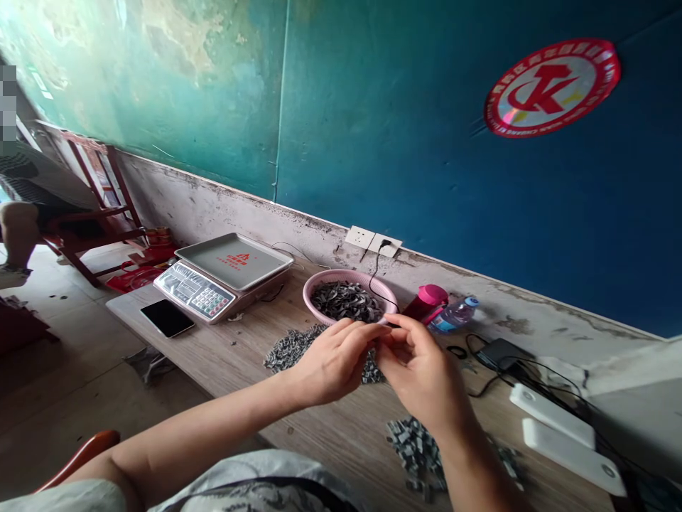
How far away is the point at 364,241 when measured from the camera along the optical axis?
0.765 m

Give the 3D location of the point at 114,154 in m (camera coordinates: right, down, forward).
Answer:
(-1.179, -0.701, 1.026)

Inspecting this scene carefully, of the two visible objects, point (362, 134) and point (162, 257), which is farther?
point (162, 257)

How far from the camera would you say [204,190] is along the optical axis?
3.321 ft

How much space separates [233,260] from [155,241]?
4.312 ft

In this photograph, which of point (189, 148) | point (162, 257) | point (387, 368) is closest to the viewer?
point (387, 368)

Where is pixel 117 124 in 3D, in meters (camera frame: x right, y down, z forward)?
(-1.073, -0.839, 0.946)

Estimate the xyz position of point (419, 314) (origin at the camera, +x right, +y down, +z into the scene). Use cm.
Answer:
(24.7, 25.1, 75.8)

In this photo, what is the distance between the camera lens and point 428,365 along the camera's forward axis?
8.26 inches

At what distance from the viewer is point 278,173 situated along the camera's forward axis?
747 mm

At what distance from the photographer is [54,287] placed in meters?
1.401

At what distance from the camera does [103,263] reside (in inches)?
64.92

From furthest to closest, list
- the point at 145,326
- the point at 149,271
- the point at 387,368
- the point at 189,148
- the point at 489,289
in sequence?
the point at 149,271
the point at 189,148
the point at 489,289
the point at 145,326
the point at 387,368

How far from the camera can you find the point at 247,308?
675 mm

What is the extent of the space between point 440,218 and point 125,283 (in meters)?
1.487

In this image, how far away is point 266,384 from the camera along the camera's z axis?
23.4 centimetres

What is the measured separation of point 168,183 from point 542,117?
4.789 feet

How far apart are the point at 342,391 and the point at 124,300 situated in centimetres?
77.9

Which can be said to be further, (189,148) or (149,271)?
(149,271)

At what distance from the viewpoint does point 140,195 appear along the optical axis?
53.82 inches

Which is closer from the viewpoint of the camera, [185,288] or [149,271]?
[185,288]

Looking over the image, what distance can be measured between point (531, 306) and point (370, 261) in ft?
1.538

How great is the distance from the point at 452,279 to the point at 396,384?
0.589 meters
